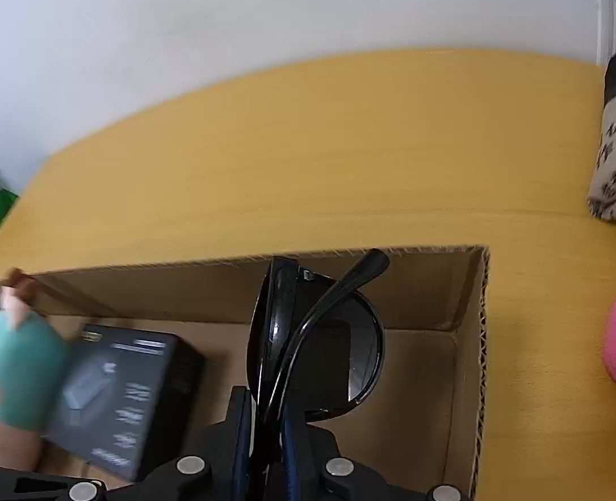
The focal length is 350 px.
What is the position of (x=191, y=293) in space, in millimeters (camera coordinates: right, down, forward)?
(-76, 27, 219)

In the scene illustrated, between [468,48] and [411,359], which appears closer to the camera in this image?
[411,359]

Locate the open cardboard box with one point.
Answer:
[469,365]

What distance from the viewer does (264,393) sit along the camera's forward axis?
108 mm

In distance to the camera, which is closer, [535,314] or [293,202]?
[535,314]

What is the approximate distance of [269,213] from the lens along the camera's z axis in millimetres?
331

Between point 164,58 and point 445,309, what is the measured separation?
0.67m

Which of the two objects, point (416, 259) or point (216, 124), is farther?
point (216, 124)

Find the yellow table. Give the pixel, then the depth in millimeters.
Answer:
(320, 156), 369 millimeters

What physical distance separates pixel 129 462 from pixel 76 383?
0.08m

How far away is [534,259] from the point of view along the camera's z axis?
0.758 feet

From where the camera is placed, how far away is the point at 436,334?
209 millimetres

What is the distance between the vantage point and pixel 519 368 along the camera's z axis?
18.7cm

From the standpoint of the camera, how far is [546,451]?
0.15 metres

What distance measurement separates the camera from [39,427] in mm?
199

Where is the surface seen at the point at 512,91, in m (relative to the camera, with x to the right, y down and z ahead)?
(0.278, -0.223, 0.377)

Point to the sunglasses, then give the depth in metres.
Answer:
(320, 349), 0.124 metres

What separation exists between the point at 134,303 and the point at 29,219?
1.790 feet

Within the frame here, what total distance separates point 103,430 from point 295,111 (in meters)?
0.42

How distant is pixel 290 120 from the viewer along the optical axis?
1.431 feet
